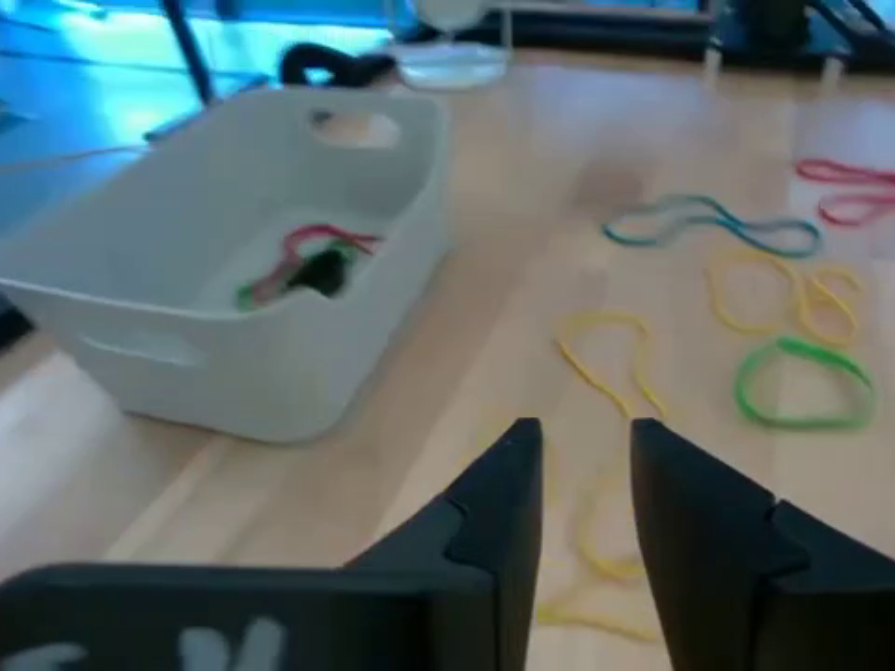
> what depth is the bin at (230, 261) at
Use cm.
36.1 centimeters
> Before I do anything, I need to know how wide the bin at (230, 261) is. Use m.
0.196 meters
